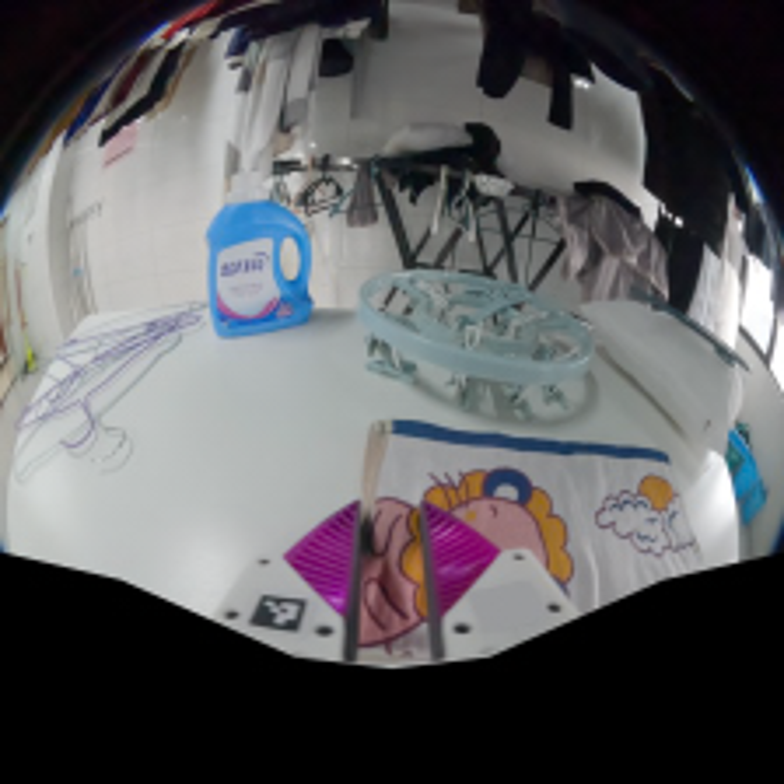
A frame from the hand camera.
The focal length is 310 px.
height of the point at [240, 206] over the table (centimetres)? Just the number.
18.4

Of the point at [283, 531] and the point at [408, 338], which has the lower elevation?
point at [283, 531]

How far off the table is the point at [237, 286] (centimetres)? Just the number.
7.3

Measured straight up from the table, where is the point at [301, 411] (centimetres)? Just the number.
0.0

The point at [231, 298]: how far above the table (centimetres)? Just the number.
5.6

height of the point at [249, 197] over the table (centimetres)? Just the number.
19.5

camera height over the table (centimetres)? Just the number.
19.1

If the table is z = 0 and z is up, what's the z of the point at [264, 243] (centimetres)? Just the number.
12.8

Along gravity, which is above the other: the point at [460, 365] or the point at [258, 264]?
point at [258, 264]

